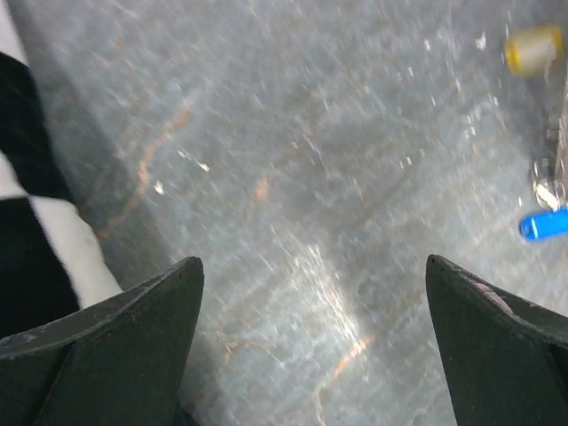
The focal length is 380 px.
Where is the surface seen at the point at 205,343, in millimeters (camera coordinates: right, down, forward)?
(-74, 123, 371)

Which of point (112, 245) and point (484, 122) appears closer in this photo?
point (484, 122)

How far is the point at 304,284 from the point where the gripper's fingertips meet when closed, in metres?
0.209

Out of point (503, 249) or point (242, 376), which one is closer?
point (503, 249)

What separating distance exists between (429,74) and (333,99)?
86mm

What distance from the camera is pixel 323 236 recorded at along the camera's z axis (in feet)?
1.136

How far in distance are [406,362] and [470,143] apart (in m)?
0.206

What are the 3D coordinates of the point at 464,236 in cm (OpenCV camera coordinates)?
(16.0, 2.1, 32.7)

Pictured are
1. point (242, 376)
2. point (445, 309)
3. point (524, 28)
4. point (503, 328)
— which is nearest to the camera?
point (503, 328)

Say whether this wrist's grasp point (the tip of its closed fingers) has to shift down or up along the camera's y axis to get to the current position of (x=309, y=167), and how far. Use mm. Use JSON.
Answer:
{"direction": "up", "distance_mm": 60}

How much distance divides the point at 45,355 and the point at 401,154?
0.309m

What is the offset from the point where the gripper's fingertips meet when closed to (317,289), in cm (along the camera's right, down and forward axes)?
(2.0, 5.1, 20.2)

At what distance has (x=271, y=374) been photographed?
36.3 cm

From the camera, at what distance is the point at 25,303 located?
0.764 ft

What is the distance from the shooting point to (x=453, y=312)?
0.115 meters

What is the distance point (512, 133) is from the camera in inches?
12.39

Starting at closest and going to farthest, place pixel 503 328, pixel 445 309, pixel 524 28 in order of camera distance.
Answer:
pixel 503 328 < pixel 445 309 < pixel 524 28

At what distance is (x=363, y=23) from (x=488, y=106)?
130 millimetres

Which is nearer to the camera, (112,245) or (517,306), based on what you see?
(517,306)

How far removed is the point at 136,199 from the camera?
37.1 cm

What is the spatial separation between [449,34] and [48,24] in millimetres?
362

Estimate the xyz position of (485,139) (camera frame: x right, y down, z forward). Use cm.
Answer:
(17.5, -6.4, 31.9)

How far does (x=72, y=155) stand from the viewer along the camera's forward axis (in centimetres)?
37.7

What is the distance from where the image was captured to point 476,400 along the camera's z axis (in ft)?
0.321

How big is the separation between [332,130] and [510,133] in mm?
155

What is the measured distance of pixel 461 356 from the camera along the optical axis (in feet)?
0.353

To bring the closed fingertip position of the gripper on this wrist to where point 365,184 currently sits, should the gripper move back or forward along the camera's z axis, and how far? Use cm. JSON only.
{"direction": "forward", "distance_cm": 18.8}
